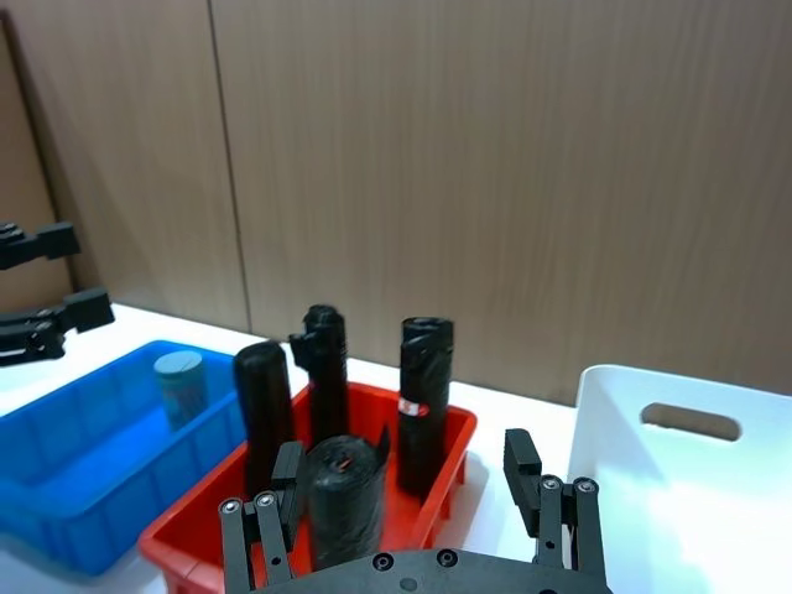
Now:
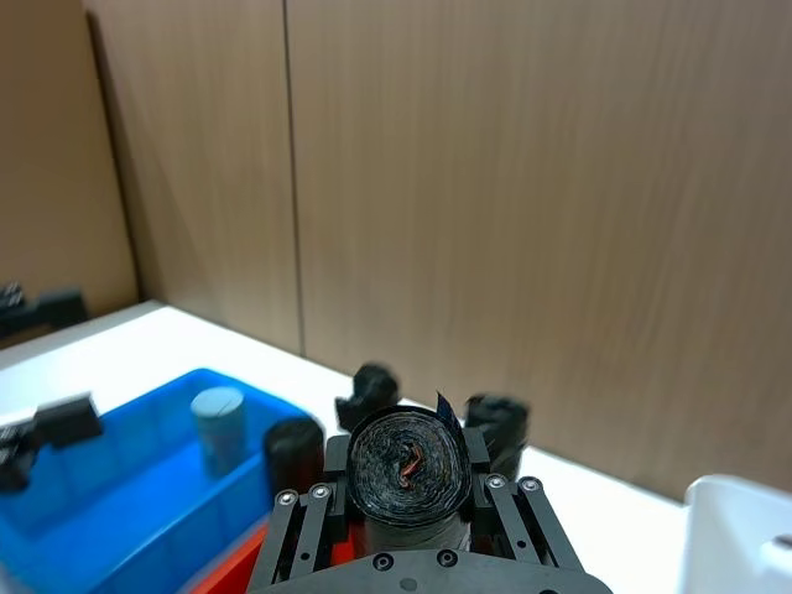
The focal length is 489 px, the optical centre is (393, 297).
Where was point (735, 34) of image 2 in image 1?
[584, 18]
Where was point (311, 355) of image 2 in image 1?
[258, 332]
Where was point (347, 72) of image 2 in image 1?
[273, 60]
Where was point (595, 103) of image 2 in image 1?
[487, 77]
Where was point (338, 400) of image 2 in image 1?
[292, 336]
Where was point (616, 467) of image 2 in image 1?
[534, 386]
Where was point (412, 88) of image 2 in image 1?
[334, 72]
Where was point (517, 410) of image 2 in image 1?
[445, 323]
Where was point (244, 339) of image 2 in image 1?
[190, 323]
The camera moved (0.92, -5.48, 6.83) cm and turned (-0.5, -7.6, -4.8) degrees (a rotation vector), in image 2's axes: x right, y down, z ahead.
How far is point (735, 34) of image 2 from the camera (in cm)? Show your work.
Match in image 1: (584, 18)
Lens distortion: small
With the camera's turn undone = (584, 18) rotated by (0.5, 7.6, 4.8) degrees = (690, 14)
Parallax in x = 690 - 735 = -45 px
Pixels from centre = 690 - 393 = 297 px
Depth = (focal length · move right - pixels from centre · move ahead) / parallax = (489 · 0.92 - 297 · 6.83) / (-45) = (449.88 - 2028.51) / (-45) = -1578.63 / (-45) = 35.1 cm
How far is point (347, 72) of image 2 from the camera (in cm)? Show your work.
Match in image 1: (273, 60)
Lens distortion: small
With the camera's turn undone = (273, 60) rotated by (0.5, 7.6, 4.8) degrees = (359, 53)
Parallax in y = 53 - 72 = -19 px
Pixels from centre = 53 - 297 = -244 px
Depth = (focal length · move down - pixels from centre · move ahead) / parallax = (489 · (-5.48) - (-244) · 6.83) / (-19) = (-2679.72 - (-1666.52)) / (-19) = -1013.2 / (-19) = 53.3 cm
